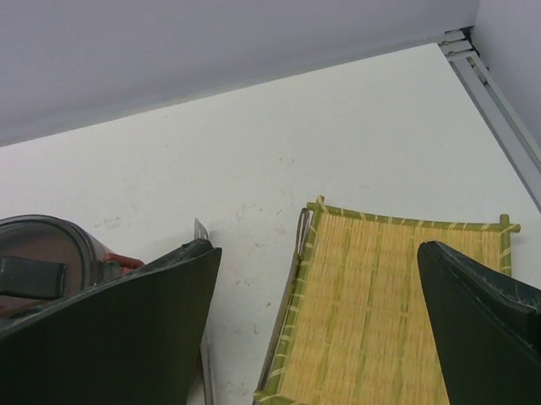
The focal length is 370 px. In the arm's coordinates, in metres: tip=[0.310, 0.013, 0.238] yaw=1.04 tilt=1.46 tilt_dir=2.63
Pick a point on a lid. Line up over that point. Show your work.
Lid: pixel (39, 240)
Spot straight below the gripper: (358, 358)
Error right in the picture ~ -0.204 m
Error up in the picture ~ 0.049 m
Picture right, in the arm's axes = (cos(yaw), sin(yaw)) = (cos(1.04), sin(1.04)) = (0.506, 0.862)
Picture up, in the arm's axes = (-sin(yaw), cos(yaw)) = (-0.862, 0.506)
Move = error right * picture right + error up * picture up = -0.204 * (0.506, 0.862) + 0.049 * (-0.862, 0.506) = (-0.145, -0.151) m
Goal = tip + move = (0.310, 0.013) + (-0.145, -0.151) = (0.165, -0.138) m
Length of the move = sqrt((-0.145)**2 + (-0.151)**2) = 0.209 m
Lined up to begin with (within 0.02 m)? 0.209 >= 0.02, so no
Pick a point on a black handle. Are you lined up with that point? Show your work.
Black handle: pixel (19, 278)
Spot straight below the gripper: (358, 358)
Error right in the picture ~ -0.174 m
Error up in the picture ~ 0.010 m
Picture right, in the arm's axes = (cos(yaw), sin(yaw)) = (cos(1.04), sin(1.04)) = (0.506, 0.862)
Picture up, in the arm's axes = (-sin(yaw), cos(yaw)) = (-0.862, 0.506)
Move = error right * picture right + error up * picture up = -0.174 * (0.506, 0.862) + 0.010 * (-0.862, 0.506) = (-0.097, -0.145) m
Goal = tip + move = (0.310, 0.013) + (-0.097, -0.145) = (0.213, -0.132) m
Length of the move = sqrt((-0.097)**2 + (-0.145)**2) = 0.174 m
Lined up (within 0.02 m)? 0.174 >= 0.02, so no
